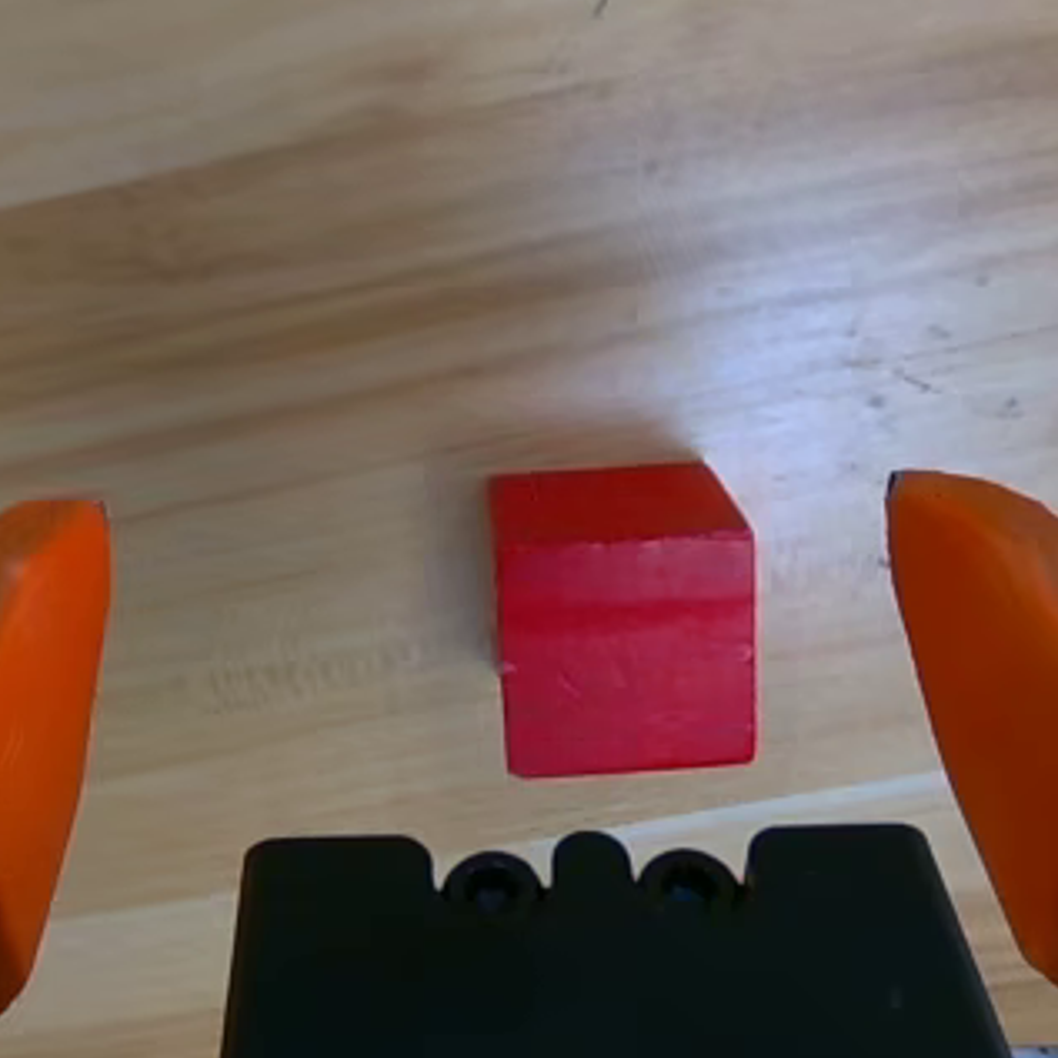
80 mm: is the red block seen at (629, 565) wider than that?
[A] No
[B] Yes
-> [A] No
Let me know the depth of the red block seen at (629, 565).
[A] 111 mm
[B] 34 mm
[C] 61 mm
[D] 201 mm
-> [D] 201 mm
